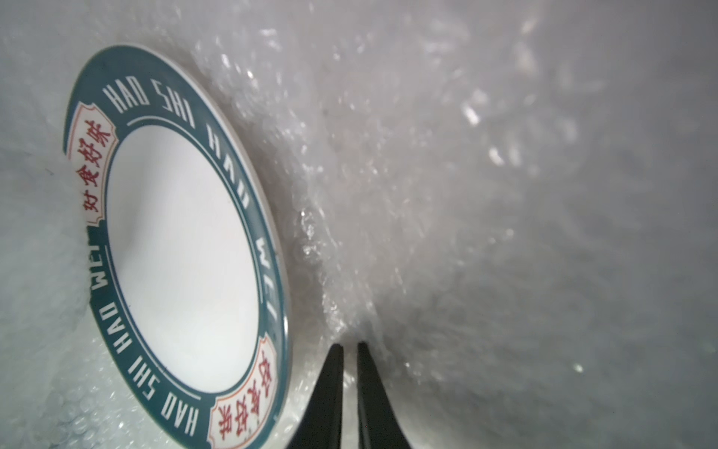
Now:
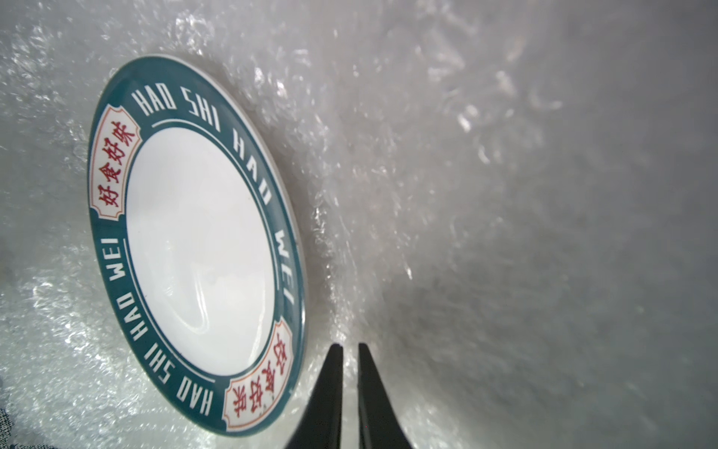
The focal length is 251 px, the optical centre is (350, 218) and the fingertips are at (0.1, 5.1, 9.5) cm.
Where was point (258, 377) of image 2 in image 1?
[243, 397]
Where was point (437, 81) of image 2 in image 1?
[435, 62]
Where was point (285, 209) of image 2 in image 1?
[262, 216]
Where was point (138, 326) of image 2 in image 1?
[122, 338]
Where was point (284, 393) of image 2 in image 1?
[269, 419]
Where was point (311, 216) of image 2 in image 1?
[295, 221]
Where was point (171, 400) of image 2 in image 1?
[156, 418]
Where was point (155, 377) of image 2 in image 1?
[139, 393]
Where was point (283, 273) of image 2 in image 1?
[266, 285]
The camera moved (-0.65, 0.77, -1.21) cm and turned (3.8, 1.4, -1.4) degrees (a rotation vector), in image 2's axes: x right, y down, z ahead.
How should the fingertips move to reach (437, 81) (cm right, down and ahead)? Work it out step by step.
Same point in image 1: (435, 62)
Lens distortion: small
Corrected for the turn = (435, 62) rotated by (-3.8, -1.4, 1.4) degrees = (429, 87)
Shift in x = 429 − 437 = -8 px, too small to triangulate
Depth ≈ 7.7 cm
Right of the camera ≈ 2.7 cm
Down from the camera ≈ -3.9 cm
From the fingertips = (right, down, depth) − fingertips = (2.7, -3.9, 7.7) − (0.1, 5.1, 9.5) = (2.6, -9.0, -1.8) cm
Would the fingertips close on that exact spot? no
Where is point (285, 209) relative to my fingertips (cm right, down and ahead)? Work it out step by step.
Same point in image 1: (262, 216)
Lens distortion: small
Corrected for the turn = (262, 216) rotated by (-3.8, -1.4, 1.4) degrees = (255, 230)
Shift in x = 255 − 285 = -30 px
Pixels from centre = 255 − 350 = -95 px
Depth = (focal length × move right − pixels from centre × move ahead) / shift = (251 × (-0.65) − (-95) × (-1.21)) / (-30) = (-163.15 − 114.95) / (-30) = -278.1 / (-30) = 9.3 cm
Right of the camera = (x − centre x) × depth / focal length = (285 − 350) × 9.3 / 251 = -2.4 cm
Down from the camera = (y − centre y) × depth / focal length = (209 − 218) × 9.3 / 251 = -0.3 cm
From the fingertips = (right, down, depth) − fingertips = (-2.4, -0.3, 9.3) − (0.1, 5.1, 9.5) = (-2.5, -5.4, -0.2) cm
Would the fingertips close on that exact spot? no
